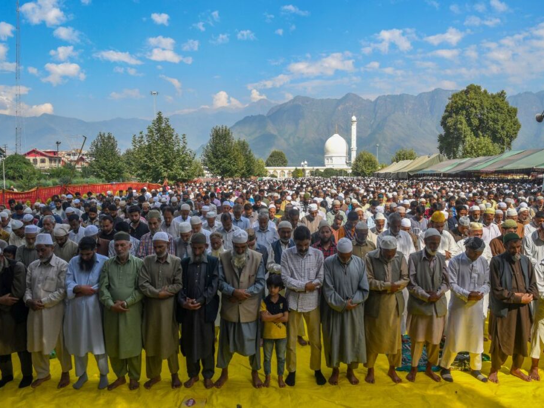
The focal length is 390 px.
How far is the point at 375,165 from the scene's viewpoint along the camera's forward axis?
72.6 m

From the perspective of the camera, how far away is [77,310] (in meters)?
4.12

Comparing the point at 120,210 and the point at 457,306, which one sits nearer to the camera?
the point at 457,306

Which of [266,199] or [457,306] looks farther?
[266,199]

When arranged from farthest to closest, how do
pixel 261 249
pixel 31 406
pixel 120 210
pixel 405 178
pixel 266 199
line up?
1. pixel 405 178
2. pixel 266 199
3. pixel 120 210
4. pixel 261 249
5. pixel 31 406

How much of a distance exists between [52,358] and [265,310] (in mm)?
2999

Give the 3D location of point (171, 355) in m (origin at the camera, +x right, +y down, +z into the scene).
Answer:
(-1.06, 1.60, 4.17)

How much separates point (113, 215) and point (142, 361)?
9.86ft

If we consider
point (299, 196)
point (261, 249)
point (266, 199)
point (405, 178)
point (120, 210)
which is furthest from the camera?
point (405, 178)

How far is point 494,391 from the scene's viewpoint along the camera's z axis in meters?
4.10

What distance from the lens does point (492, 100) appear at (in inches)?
1968

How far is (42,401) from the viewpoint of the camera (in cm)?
402

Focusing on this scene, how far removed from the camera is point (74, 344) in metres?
4.14

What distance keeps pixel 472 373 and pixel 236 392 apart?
8.75ft

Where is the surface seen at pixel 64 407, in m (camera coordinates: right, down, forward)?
(-2.07, 2.02, 3.93)

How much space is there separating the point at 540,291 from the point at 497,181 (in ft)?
105

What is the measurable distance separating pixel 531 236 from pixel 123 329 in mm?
5643

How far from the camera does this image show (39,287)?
13.5 ft

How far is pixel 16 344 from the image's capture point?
4.19 metres

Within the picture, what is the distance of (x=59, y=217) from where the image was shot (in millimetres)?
8134

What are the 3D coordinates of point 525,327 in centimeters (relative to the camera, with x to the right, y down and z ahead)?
(276, 135, 427)

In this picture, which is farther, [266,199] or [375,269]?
[266,199]

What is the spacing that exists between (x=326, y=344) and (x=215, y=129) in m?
41.5
